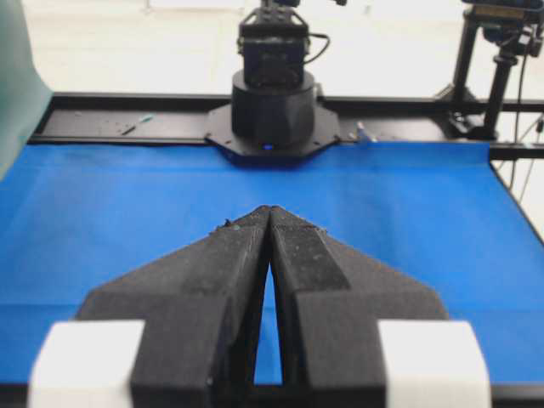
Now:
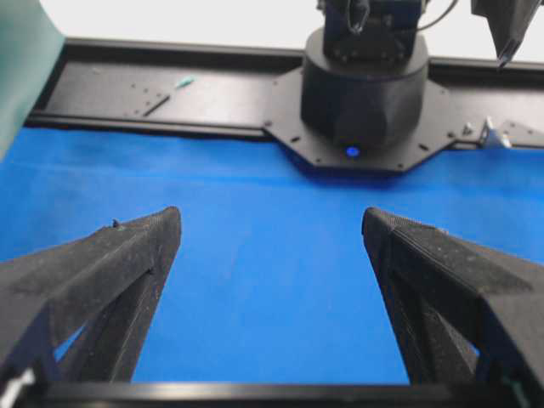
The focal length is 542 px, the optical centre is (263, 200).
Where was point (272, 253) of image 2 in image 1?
[214, 207]
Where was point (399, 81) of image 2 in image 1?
[295, 95]
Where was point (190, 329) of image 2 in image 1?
[158, 247]
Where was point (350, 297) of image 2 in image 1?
hidden
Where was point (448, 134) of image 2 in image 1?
[334, 136]
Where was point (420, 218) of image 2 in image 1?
[315, 185]
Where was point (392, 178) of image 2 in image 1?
[296, 163]
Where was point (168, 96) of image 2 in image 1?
[134, 126]
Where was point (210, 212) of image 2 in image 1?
[169, 187]
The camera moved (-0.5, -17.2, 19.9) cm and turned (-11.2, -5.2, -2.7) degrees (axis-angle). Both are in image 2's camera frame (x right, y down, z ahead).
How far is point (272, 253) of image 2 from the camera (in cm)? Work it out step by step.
Same point in image 1: (214, 207)
Lens distortion: small
With the camera's turn undone = (214, 207) rotated by (11.2, 5.2, 2.7) degrees = (265, 99)
Parallax in y = 99 - 253 = -154 px
Pixels from centre = 99 - 200 = -101 px
Depth = (focal length * move down - pixels from centre * move ahead) / parallax = (542 * (-17.2) - (-101) * 19.9) / (-154) = (-9322.4 - (-2009.9)) / (-154) = -7312.5 / (-154) = 47.5 cm
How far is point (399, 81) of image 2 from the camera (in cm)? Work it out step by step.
Same point in image 1: (295, 95)
Lens distortion: small
With the camera's turn undone = (295, 95) rotated by (11.2, 5.2, 2.7) degrees = (356, -20)
Parallax in y = -20 - 81 = -101 px
Pixels from centre = -20 - 200 = -220 px
Depth = (focal length * move down - pixels from centre * move ahead) / parallax = (542 * (-17.2) - (-220) * 19.9) / (-101) = (-9322.4 - (-4378)) / (-101) = -4944.4 / (-101) = 49.0 cm
